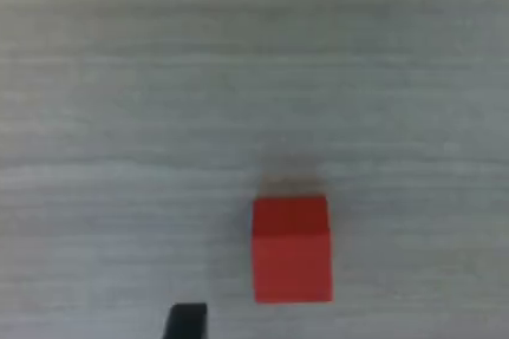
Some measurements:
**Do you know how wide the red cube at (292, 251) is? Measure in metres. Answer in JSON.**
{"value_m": 0.025}

